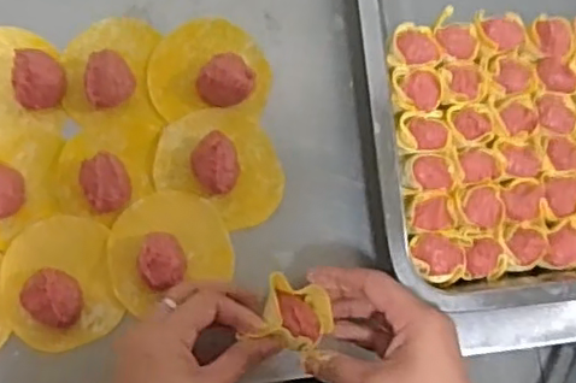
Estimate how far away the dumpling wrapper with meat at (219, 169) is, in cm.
49.3
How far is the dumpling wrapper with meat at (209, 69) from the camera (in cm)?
50.5
